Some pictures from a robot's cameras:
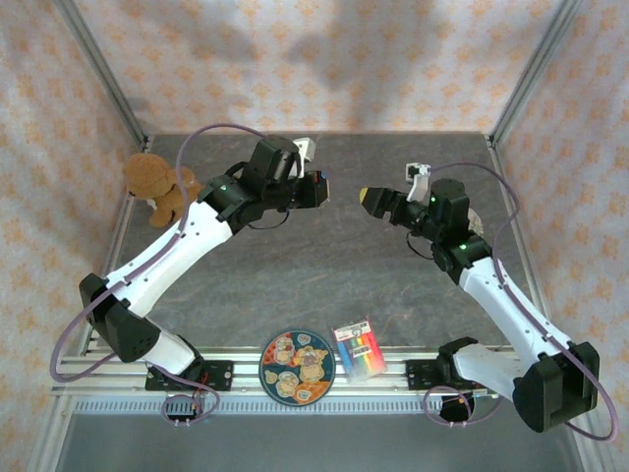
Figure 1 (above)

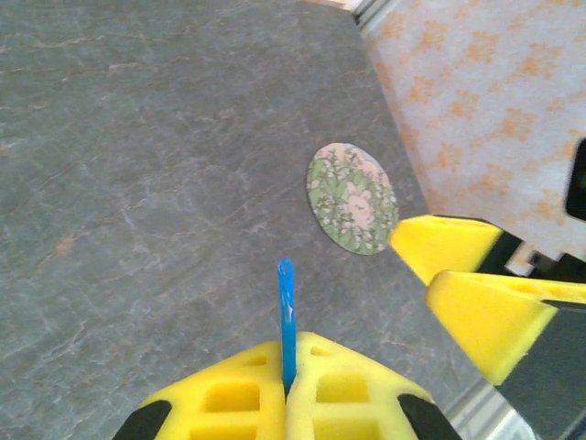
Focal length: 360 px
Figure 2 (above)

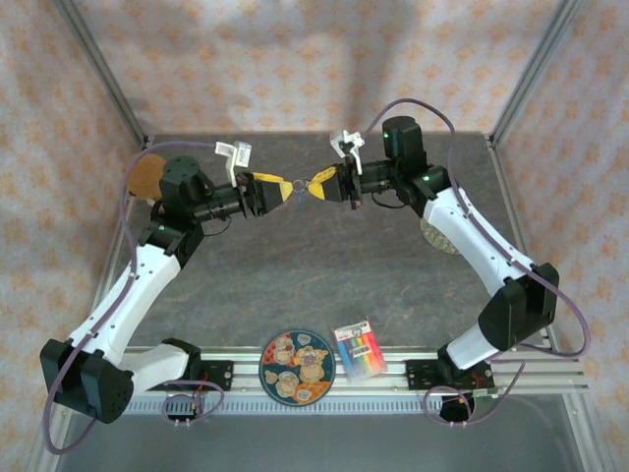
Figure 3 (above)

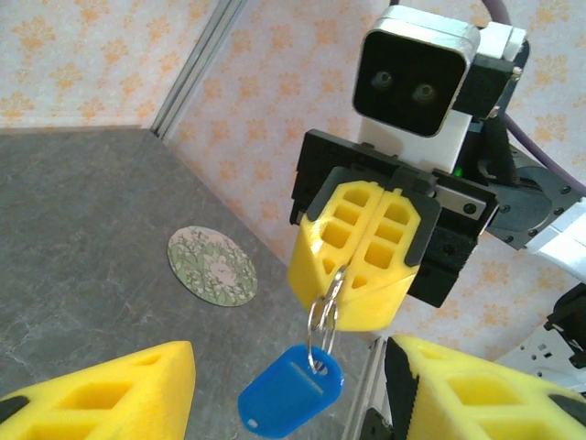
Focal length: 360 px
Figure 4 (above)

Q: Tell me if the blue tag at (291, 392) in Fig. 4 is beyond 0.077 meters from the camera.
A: yes
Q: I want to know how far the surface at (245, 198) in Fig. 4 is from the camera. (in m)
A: approx. 0.875 meters
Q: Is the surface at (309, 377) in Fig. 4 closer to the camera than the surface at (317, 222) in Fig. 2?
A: yes
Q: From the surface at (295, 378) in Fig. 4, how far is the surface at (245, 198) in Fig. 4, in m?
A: approx. 0.774 meters
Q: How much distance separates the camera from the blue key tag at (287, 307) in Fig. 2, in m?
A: approx. 0.066 meters
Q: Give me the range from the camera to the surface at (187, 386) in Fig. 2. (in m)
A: approx. 0.067 meters
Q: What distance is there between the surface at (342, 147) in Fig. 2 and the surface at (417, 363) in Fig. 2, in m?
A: approx. 0.343 meters
